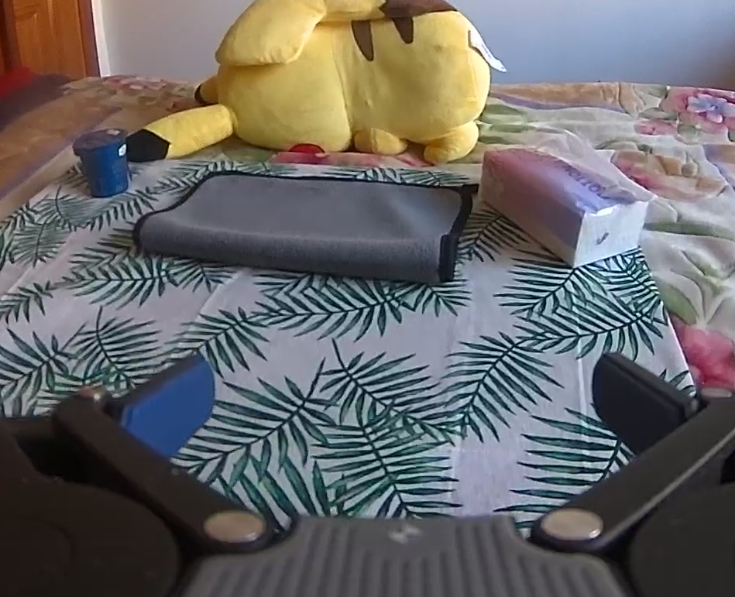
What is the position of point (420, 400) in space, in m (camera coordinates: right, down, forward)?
(0.032, 0.064, 0.354)

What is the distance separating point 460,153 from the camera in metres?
0.736

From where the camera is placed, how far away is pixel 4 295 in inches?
17.56

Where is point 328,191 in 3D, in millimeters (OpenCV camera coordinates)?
(-41, -109, 583)

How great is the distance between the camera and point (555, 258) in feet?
1.596

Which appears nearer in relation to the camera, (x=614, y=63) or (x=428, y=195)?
(x=428, y=195)

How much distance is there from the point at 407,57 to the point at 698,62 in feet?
4.196

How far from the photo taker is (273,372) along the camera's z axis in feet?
1.237

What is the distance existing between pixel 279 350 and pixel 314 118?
0.419 m

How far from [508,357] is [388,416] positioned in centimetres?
9.7

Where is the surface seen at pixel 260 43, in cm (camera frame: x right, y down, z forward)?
(-14.0, -31.9, 67.0)

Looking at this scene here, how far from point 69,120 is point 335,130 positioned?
46.5cm

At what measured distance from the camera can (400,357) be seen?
38.9cm

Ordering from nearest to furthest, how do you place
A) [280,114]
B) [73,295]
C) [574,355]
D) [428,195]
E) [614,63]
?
[574,355], [73,295], [428,195], [280,114], [614,63]

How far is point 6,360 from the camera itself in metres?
0.376

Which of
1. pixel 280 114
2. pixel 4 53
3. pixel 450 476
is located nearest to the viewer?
pixel 450 476

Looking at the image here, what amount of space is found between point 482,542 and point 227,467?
278 mm

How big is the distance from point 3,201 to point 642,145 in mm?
883

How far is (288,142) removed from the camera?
28.88 inches

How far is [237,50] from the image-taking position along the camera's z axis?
67.3 centimetres

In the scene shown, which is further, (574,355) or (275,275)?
(275,275)

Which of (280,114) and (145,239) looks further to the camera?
(280,114)

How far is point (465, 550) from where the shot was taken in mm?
56
